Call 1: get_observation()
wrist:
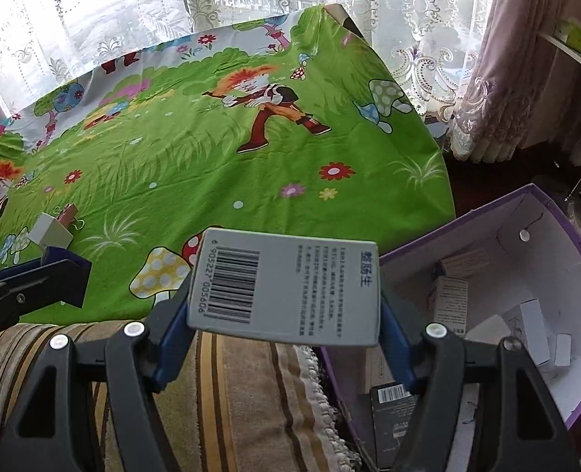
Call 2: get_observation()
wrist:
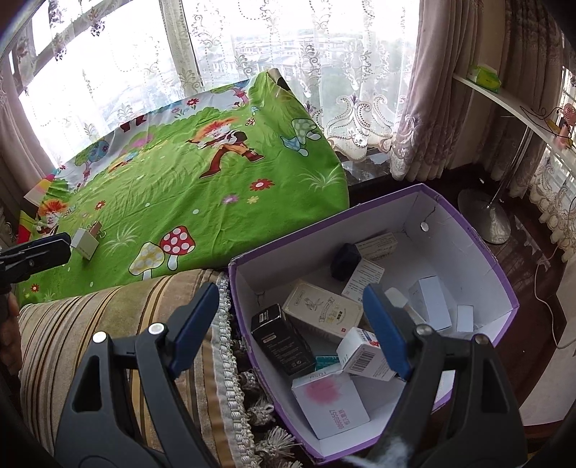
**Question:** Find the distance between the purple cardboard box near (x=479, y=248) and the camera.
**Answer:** Estimated at 21.9 cm.

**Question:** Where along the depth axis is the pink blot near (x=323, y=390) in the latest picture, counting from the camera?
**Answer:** 18.9 cm or so.

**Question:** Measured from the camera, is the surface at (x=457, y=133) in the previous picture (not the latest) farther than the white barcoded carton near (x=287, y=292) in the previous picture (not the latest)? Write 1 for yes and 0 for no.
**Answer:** 1

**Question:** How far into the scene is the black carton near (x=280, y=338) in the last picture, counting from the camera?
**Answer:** About 22.1 cm from the camera.

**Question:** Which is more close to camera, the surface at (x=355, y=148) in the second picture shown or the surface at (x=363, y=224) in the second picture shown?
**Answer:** It looks like the surface at (x=363, y=224) in the second picture shown is nearer.

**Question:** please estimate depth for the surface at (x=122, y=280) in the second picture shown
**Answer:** About 24.2 cm.

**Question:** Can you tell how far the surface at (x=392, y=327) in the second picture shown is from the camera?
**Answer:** It's 7.5 cm away.

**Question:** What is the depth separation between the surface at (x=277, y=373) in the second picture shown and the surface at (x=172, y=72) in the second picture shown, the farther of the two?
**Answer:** Something like 34.9 cm.

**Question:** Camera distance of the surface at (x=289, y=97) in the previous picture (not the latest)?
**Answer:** Close to 38.6 cm.

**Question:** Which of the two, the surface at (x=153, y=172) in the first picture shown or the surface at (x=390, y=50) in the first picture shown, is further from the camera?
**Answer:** That's the surface at (x=390, y=50) in the first picture shown.

